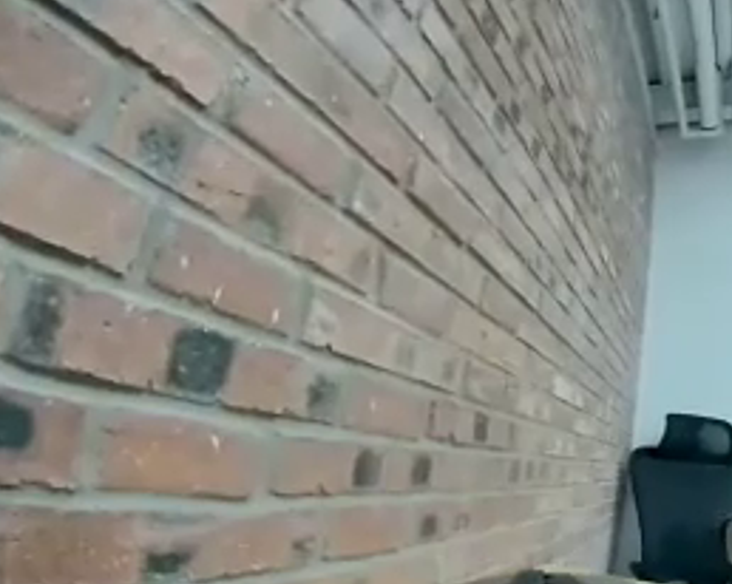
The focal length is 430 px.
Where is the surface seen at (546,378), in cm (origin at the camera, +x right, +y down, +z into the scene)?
(31.4, 15.2, 70.5)

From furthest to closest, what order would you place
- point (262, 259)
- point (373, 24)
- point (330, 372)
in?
point (373, 24)
point (330, 372)
point (262, 259)

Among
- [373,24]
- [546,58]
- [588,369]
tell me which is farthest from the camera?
[588,369]

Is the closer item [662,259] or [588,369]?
[588,369]

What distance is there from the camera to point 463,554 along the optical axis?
1.606 feet

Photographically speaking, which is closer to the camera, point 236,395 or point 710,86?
point 236,395

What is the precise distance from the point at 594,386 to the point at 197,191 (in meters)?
0.990

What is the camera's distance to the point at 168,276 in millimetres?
276

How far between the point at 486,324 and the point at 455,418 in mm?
136

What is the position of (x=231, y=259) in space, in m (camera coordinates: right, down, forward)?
(-0.091, -0.023, 0.308)

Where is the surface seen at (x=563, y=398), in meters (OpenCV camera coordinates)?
(0.383, 0.209, 0.769)

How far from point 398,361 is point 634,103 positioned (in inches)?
63.07

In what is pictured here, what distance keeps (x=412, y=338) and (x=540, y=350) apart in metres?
0.352

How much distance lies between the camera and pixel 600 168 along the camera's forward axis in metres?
0.988

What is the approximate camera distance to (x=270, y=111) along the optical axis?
33.0 cm

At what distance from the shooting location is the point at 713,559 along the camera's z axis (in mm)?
893

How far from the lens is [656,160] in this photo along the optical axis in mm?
1848

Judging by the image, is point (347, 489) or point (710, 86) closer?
point (347, 489)

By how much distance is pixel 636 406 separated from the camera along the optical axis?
4.742 ft

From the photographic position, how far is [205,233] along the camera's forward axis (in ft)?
0.969

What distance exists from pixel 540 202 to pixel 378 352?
452mm

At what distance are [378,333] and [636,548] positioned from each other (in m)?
1.540

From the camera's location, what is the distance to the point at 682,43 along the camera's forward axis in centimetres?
152.9
